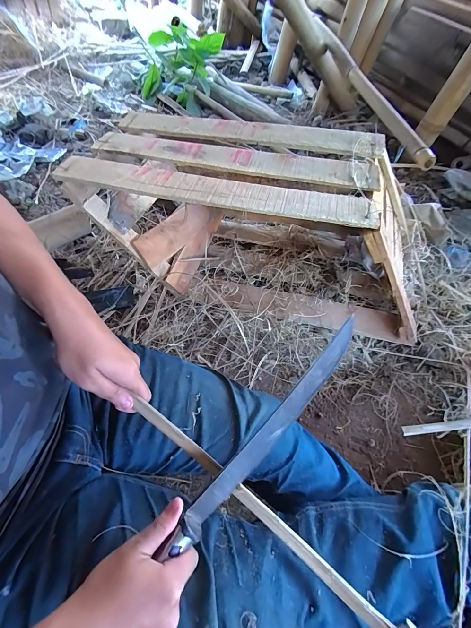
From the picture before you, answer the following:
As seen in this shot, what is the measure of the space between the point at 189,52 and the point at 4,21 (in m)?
0.998

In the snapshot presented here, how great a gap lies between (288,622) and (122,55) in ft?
7.659

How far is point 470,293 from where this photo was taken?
72.1cm

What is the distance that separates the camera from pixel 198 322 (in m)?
0.728

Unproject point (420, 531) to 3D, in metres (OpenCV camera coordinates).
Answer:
(0.257, 0.303, 0.415)

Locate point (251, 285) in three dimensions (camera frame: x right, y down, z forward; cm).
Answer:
(4.3, -7.9, 79.1)

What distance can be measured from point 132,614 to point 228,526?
0.160 m

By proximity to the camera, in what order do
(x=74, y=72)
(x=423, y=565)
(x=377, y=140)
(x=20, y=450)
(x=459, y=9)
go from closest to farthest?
(x=20, y=450)
(x=423, y=565)
(x=377, y=140)
(x=459, y=9)
(x=74, y=72)

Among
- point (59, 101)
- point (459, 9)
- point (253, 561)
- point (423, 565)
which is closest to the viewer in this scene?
point (253, 561)

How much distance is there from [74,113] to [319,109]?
114.4 centimetres

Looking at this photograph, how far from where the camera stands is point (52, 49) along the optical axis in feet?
4.823

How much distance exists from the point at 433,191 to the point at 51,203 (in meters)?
1.387

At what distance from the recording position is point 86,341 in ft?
0.951

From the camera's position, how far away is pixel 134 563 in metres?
0.245

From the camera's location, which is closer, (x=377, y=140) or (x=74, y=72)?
(x=377, y=140)

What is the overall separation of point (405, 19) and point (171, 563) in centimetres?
186.5

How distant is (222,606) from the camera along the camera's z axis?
0.991 ft

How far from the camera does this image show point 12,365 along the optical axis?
0.887ft

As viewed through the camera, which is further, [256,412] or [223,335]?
[223,335]

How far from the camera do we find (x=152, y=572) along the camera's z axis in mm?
245

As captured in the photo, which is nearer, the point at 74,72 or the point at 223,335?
the point at 223,335

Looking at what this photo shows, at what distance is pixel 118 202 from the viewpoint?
624 millimetres

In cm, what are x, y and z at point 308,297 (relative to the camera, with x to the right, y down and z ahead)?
(18.8, -4.2, 75.3)
